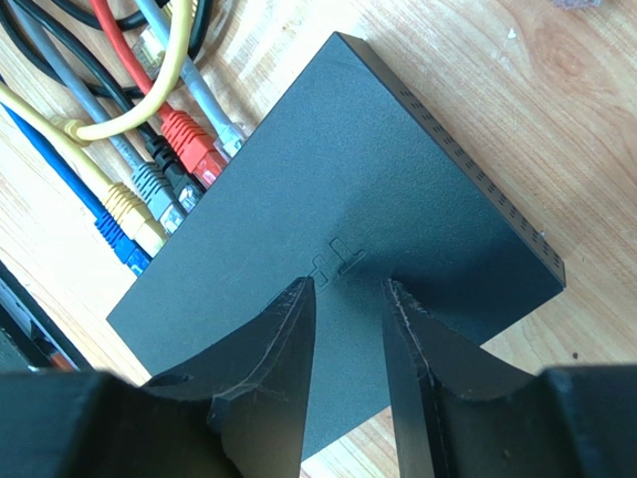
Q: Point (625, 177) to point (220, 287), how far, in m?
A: Roughly 0.141 metres.
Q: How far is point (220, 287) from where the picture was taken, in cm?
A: Somewhere near 18.2 centimetres.
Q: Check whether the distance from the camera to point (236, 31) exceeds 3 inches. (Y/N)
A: Y
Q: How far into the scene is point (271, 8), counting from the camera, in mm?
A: 172 millimetres.
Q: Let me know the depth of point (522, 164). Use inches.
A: Somewhere near 5.8 inches.
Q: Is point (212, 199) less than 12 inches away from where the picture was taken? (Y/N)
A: Y
